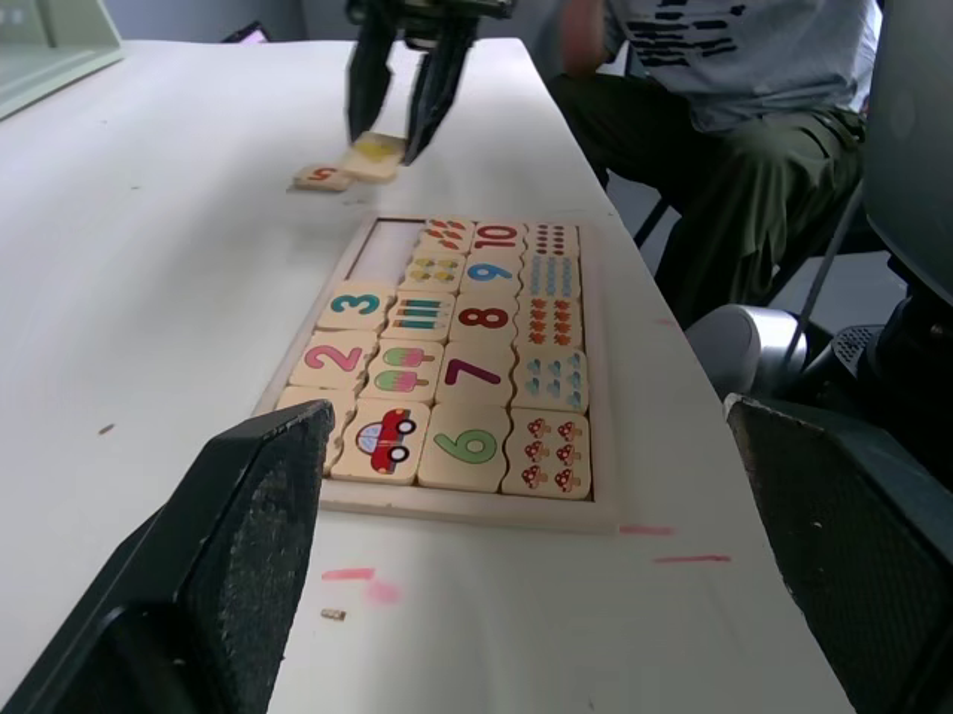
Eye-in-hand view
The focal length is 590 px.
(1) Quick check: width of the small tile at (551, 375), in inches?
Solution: Best guess: 1.1 inches.
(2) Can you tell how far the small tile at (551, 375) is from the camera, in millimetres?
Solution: Depth: 226 millimetres.
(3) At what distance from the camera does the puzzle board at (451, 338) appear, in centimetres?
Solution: Roughly 24.4 centimetres.
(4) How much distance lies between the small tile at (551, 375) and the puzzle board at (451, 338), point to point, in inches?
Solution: Around 1.8 inches, point to point.
